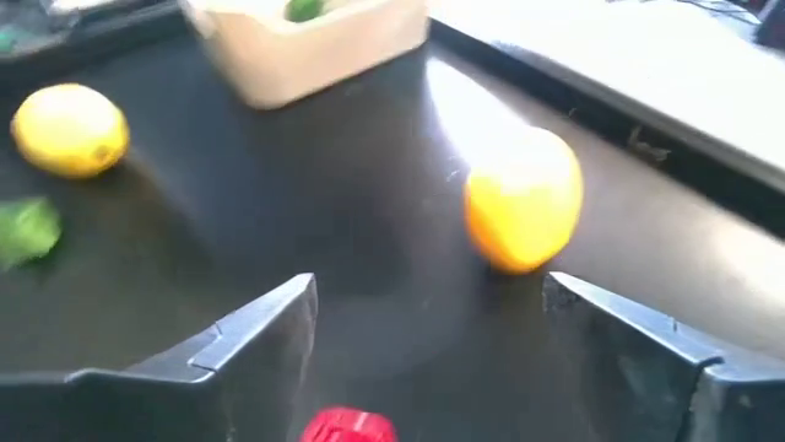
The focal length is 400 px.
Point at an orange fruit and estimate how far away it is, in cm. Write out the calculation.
Position in the image: (524, 184)
Edge pixels: (471, 239), (579, 166)
Size in pixels = √((579 − 471)² + (239 − 166)²) = 130 px
True size ≈ 6.6 cm
Distance from the camera = focal length × true size ÷ size in pixels = 400 × 6.6 ÷ 130 = 20.3 cm
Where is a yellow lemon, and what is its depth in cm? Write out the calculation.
Position in the image: (69, 127)
Edge pixels: (51, 170), (92, 89)
Size in pixels = √((92 − 51)² + (170 − 89)²) = 91 px
True size ≈ 5.8 cm
Distance from the camera = focal length × true size ÷ size in pixels = 400 × 5.8 ÷ 91 = 25.5 cm
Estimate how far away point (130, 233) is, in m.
0.237
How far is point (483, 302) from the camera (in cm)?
20.4
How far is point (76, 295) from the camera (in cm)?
21.2
